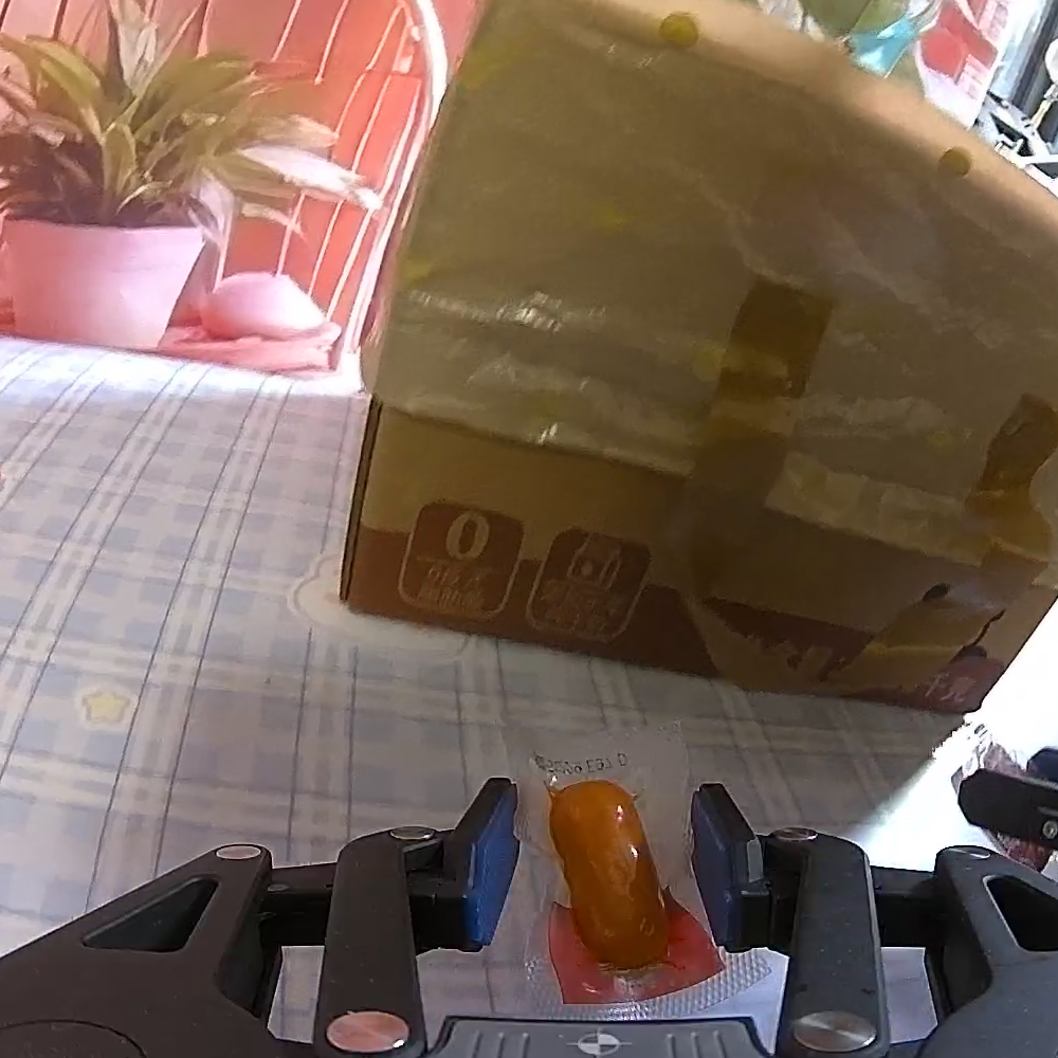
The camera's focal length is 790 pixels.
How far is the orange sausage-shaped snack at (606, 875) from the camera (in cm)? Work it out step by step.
True size ~ 1.6 cm
Opposite edges: (568, 885), (654, 863)
Size in pixels = sqrt((654 - 568)**2 + (885 - 863)**2) = 89 px
Distance = focal length * true size / size in pixels = 790 * 1.6 / 89 = 14.2 cm
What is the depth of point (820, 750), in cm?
29.2
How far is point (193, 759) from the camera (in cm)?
19.6
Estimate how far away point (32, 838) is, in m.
0.156
